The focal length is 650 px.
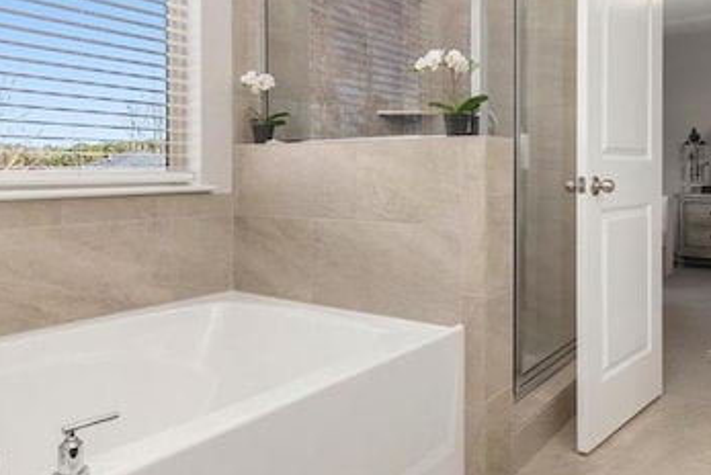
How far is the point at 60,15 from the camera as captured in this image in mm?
2097

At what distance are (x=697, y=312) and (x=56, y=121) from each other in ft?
13.5

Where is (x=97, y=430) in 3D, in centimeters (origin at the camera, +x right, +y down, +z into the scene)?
(-73, 54, 193)

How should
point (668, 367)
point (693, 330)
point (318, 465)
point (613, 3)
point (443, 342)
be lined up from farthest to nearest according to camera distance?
point (693, 330), point (668, 367), point (613, 3), point (443, 342), point (318, 465)

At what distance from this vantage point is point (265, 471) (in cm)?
135

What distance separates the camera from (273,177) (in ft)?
8.27

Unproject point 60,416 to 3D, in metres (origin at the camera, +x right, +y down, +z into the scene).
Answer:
(-0.82, 0.49, 1.90)

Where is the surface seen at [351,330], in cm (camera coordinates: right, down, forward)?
(-1, 29, 211)

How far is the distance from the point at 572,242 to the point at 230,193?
1.41m

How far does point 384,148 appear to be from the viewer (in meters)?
2.16

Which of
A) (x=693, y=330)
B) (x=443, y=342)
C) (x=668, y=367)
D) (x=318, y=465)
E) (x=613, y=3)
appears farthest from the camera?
(x=693, y=330)

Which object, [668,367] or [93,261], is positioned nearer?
[93,261]

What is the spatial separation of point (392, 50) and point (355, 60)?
156 millimetres

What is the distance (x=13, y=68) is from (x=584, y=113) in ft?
5.97

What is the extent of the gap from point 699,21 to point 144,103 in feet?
18.8

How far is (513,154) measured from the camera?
216 centimetres

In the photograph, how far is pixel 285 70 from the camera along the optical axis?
8.77 feet

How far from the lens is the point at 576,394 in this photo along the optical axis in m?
2.45

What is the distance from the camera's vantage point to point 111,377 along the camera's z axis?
6.71 ft

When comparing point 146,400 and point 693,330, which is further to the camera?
point 693,330

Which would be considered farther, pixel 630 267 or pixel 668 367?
pixel 668 367

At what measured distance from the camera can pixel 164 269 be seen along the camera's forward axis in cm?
244

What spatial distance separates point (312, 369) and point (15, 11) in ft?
4.69
